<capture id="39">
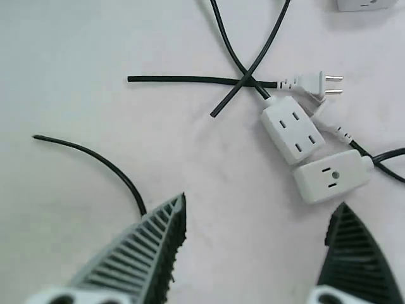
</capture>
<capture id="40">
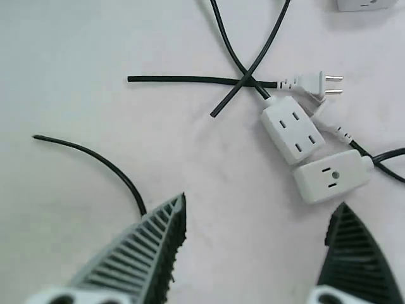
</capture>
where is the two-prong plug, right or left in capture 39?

right

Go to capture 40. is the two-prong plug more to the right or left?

right

